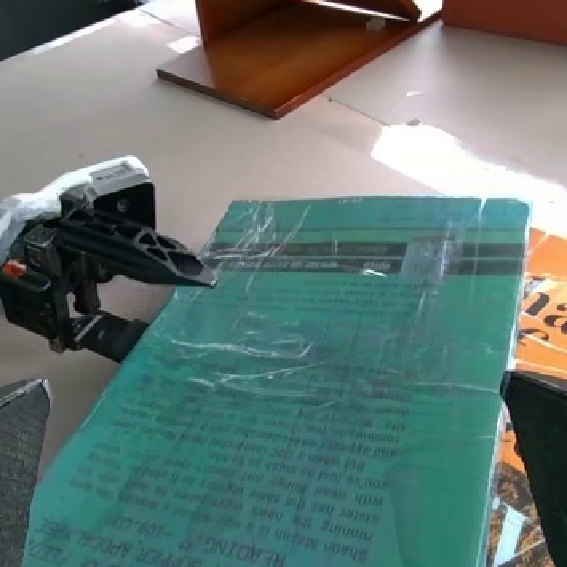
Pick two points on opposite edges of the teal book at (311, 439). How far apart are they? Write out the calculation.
True span ≈ 16.1 cm
Edge pixels: (95, 410), (492, 464)
Apparent span = sqrt((492 - 95)^2 + (464 - 410)^2) = 401 px
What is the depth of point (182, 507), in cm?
23.2
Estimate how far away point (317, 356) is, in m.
0.267
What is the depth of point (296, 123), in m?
0.488
